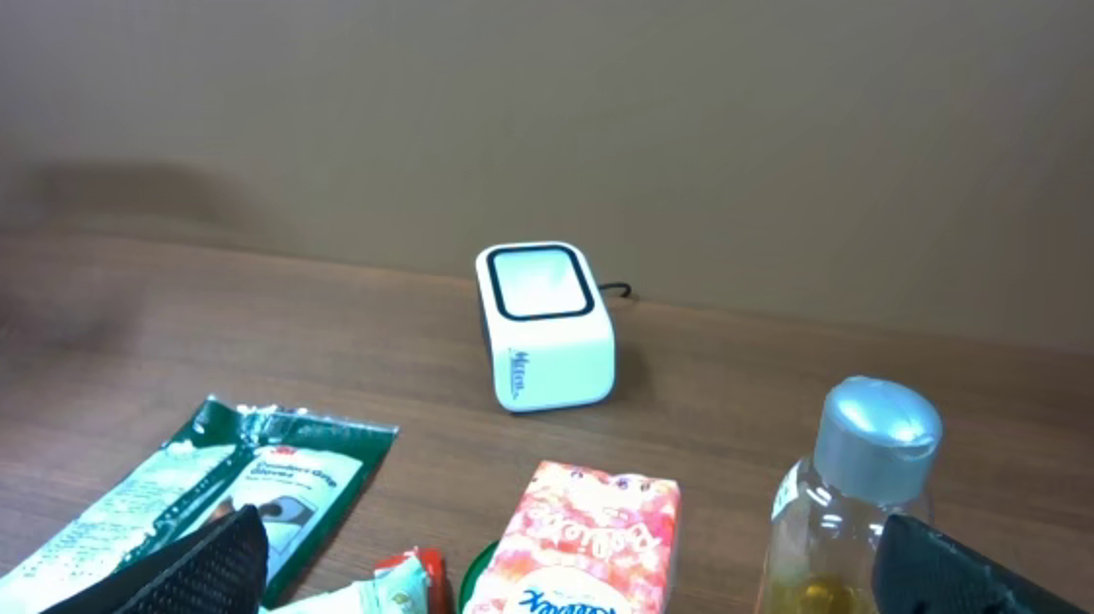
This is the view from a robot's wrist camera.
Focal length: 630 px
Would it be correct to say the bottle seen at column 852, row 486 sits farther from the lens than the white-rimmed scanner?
no
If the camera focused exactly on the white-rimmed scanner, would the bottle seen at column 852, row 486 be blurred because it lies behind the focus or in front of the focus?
in front of the focus
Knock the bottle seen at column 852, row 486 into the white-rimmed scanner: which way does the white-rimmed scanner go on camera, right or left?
left
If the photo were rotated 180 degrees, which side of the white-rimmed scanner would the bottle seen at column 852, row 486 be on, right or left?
left
